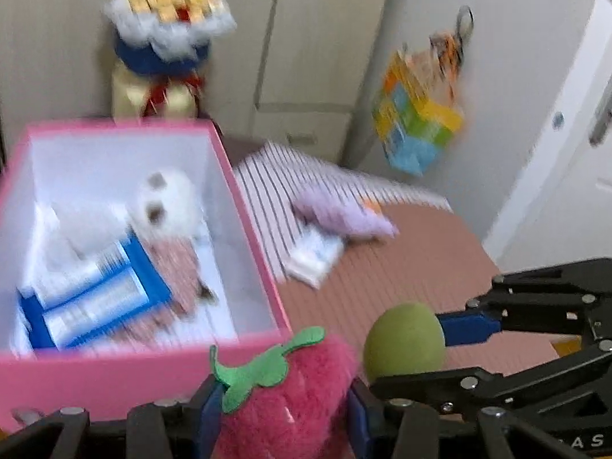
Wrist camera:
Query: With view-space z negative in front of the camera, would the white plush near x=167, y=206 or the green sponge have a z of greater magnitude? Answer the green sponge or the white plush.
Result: the white plush
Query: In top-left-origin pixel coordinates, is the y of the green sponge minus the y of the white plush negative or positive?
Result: positive
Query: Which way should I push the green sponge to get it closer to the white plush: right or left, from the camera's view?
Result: left
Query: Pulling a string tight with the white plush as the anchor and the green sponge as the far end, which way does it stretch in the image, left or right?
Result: right
